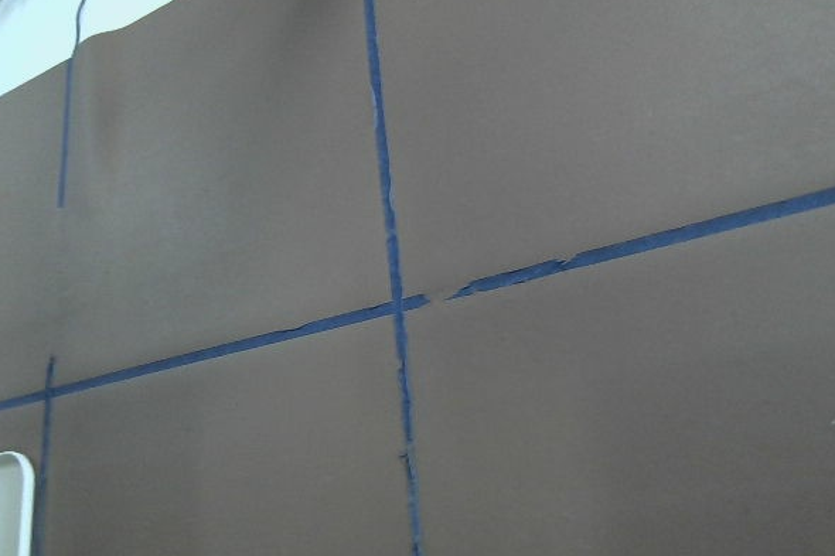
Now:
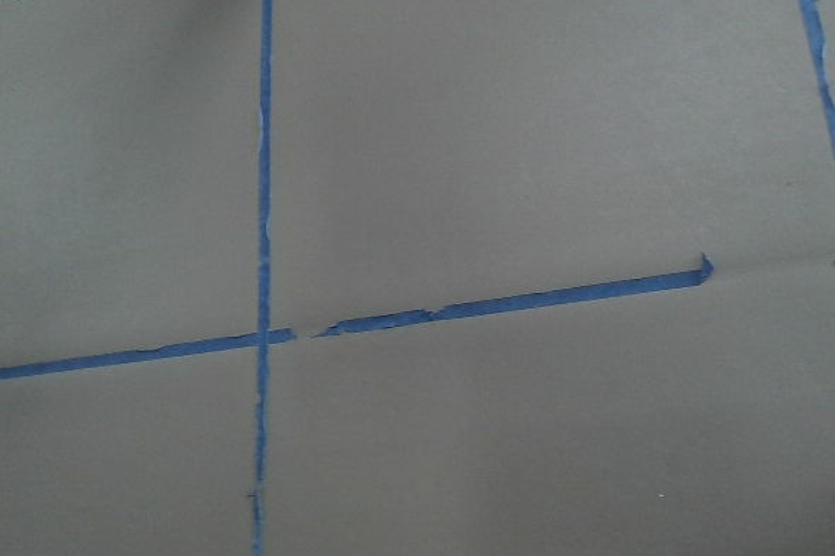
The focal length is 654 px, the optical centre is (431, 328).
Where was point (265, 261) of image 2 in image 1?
[392, 232]
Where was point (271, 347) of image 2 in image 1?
[406, 314]
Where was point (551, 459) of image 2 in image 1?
[706, 395]
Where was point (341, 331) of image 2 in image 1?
[474, 291]
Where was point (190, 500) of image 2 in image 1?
[345, 465]
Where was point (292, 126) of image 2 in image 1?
[404, 100]
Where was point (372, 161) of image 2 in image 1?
[487, 122]
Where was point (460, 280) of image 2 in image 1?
[590, 226]
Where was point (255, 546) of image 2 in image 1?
[411, 504]
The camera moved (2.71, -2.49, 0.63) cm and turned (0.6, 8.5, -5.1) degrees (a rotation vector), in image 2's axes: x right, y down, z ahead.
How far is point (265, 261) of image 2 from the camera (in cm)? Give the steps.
Same point in image 1: (392, 232)
Lens distortion: small
Corrected for the turn = (392, 232) rotated by (-0.6, -8.5, 5.1) degrees = (302, 230)
Disparity in x = 302 - 265 = 37 px
Pixels from centre = 302 - 431 = -129 px
Depth = (focal length * move right - pixels from centre * move ahead) / disparity = (654 * 2.71 - (-129) * 0.63) / 37 = (1772.34 - (-81.27)) / 37 = 1853.61 / 37 = 50.1 cm
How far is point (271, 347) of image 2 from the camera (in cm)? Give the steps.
Same point in image 1: (406, 314)
Lens distortion: small
Corrected for the turn = (406, 314) rotated by (-0.6, -8.5, 5.1) degrees = (309, 314)
Disparity in x = 309 - 271 = 38 px
Pixels from centre = 309 - 431 = -122 px
Depth = (focal length * move right - pixels from centre * move ahead) / disparity = (654 * 2.71 - (-122) * 0.63) / 38 = (1772.34 - (-76.86)) / 38 = 1849.2 / 38 = 48.7 cm
